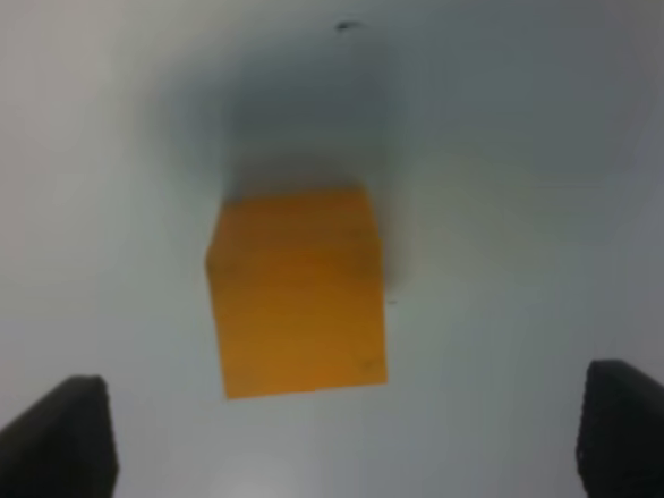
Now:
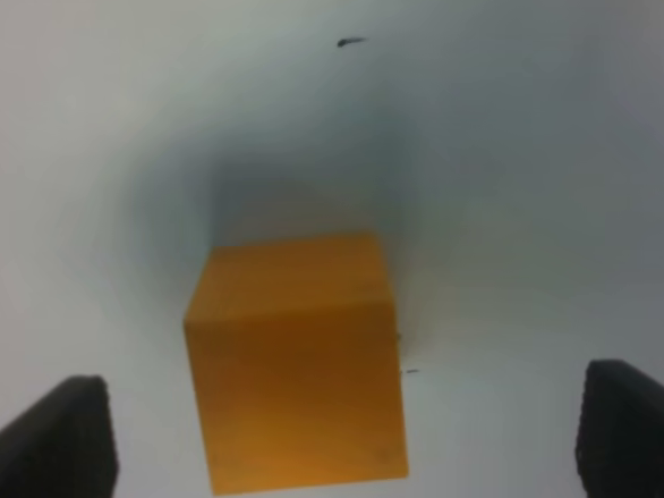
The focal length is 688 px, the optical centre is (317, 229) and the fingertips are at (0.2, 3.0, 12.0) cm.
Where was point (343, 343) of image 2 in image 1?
[336, 279]
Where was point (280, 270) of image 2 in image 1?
[281, 221]
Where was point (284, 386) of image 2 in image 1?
[286, 315]
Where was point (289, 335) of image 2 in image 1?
[290, 274]
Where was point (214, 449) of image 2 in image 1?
[228, 363]
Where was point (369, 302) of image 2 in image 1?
[360, 246]
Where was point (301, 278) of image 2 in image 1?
[300, 227]
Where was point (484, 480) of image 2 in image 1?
[452, 387]
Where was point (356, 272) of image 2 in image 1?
[347, 222]
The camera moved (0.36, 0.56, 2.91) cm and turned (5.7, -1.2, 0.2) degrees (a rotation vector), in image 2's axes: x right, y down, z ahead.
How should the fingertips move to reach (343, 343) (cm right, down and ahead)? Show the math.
Match in image 1: (336, 279)
Lens distortion: small
Without the rotation = (336, 279) rotated by (-5.7, 1.2, -0.2) degrees = (351, 349)
Parallax in x = 351 - 343 = 8 px, too small to triangulate
Depth ≈ 11.7 cm
Right of the camera = (x - centre x) × depth / focal length = (343 - 317) × 11.7 / 688 = 0.4 cm
Down from the camera = (y - centre y) × depth / focal length = (343 - 229) × 11.7 / 688 = 1.9 cm
From the fingertips = (right, down, depth) - fingertips = (0.4, 1.9, 11.7) - (0.2, 3.0, 12.0) = (0.2, -1.1, -0.3) cm
Would closing now pinch that exact spot? maybe
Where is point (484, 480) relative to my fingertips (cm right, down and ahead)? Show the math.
Match in image 1: (452, 387)
Lens distortion: small, but the shift is too small to rely on once the turn is undone
Depth ≈ 16.1 cm
Right of the camera = (x - centre x) × depth / focal length = (484 - 317) × 16.1 / 688 = 3.9 cm
Down from the camera = (y - centre y) × depth / focal length = (480 - 229) × 16.1 / 688 = 5.9 cm
From the fingertips = (right, down, depth) - fingertips = (3.9, 5.9, 16.1) - (0.2, 3.0, 12.0) = (3.7, 2.9, 4.1) cm
Would closing now pinch that exact spot? no
